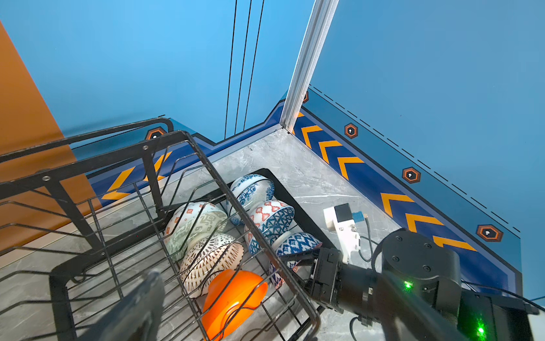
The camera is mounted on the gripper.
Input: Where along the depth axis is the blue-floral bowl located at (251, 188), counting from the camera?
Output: About 45.9 cm.
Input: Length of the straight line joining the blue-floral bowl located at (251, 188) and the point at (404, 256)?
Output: About 29.4 cm.
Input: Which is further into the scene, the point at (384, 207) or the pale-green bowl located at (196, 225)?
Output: The point at (384, 207).
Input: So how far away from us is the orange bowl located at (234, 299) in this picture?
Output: About 32.8 cm.
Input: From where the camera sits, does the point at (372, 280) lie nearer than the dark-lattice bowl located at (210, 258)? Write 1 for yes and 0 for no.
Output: 1
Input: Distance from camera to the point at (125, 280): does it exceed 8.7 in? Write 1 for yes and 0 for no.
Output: 1
